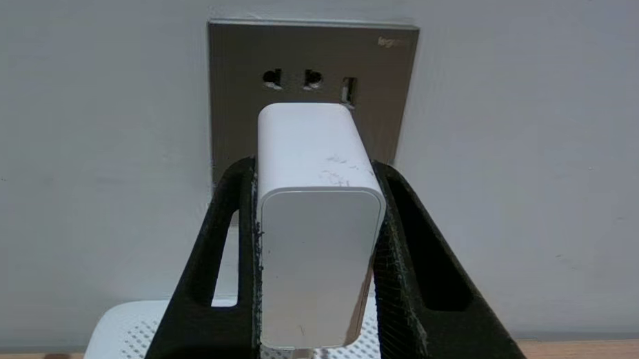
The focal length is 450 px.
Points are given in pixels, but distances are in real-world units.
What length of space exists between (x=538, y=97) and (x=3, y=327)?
1.064 ft

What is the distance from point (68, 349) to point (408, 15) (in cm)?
27.4

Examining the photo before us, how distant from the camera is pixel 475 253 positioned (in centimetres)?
26.8

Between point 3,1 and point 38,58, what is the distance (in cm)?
2.5

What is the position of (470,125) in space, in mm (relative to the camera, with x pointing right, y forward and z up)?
(73, 228, 27)

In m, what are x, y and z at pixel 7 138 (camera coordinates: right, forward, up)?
(-0.148, 0.197, 0.020)

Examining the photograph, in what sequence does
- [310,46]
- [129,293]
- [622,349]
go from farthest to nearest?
[622,349]
[129,293]
[310,46]

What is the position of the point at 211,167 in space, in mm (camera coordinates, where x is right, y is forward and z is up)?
(-52, 213, 6)

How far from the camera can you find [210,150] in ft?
0.69

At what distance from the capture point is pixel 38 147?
0.20 meters

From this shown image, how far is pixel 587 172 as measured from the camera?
252mm

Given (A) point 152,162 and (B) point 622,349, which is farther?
(B) point 622,349

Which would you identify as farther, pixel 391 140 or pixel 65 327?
pixel 65 327

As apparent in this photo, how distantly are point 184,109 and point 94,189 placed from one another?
2.55 inches

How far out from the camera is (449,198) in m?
0.25

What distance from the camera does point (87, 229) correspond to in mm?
226

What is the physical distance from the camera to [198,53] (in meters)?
0.19

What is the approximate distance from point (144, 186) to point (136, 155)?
0.057ft

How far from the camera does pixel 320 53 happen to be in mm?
194

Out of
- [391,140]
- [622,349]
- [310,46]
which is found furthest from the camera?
[622,349]

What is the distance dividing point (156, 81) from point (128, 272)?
0.11m

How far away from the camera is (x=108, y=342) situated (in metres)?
0.23

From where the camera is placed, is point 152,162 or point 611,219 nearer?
point 152,162
